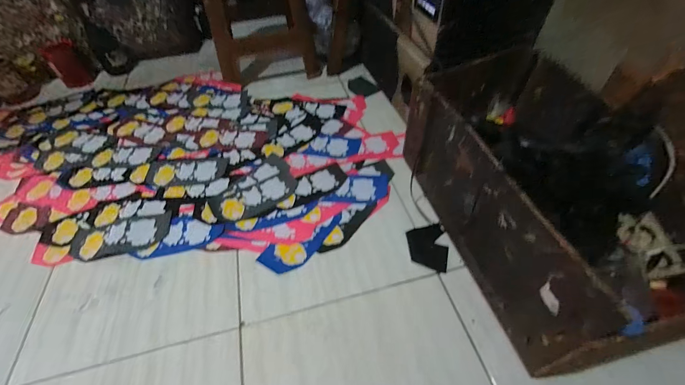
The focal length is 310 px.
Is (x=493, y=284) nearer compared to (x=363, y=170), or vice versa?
(x=493, y=284)

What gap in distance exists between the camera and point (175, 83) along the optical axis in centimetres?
117.2

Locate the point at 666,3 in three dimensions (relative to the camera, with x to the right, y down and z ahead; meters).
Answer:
(0.535, -0.311, 0.510)

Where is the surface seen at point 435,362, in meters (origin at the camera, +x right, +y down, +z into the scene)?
(0.160, 0.292, 0.532)

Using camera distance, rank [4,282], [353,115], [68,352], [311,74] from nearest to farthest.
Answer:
[68,352], [4,282], [353,115], [311,74]

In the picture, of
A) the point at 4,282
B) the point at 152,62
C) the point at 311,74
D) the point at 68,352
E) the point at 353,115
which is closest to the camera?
the point at 68,352

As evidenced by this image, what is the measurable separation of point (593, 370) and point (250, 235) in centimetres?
67.6

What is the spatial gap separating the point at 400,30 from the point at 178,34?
96.3 cm

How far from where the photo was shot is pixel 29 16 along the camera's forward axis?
3.496ft

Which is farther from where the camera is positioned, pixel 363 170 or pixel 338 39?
pixel 338 39

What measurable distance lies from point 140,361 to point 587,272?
71.6 centimetres

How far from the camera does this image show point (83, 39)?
3.816 feet

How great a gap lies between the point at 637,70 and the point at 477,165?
13.43 inches

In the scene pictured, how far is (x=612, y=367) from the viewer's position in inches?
19.83

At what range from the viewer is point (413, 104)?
722 millimetres

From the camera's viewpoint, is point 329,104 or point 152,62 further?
point 152,62

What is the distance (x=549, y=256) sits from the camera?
425 mm

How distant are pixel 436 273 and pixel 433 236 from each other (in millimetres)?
88

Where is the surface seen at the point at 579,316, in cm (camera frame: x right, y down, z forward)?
(29.5, 15.5, 38.6)

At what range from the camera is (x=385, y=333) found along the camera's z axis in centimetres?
56.7

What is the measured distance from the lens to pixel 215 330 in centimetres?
57.9

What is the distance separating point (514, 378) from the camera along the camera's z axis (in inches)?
19.98

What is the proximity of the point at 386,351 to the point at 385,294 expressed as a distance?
0.104m
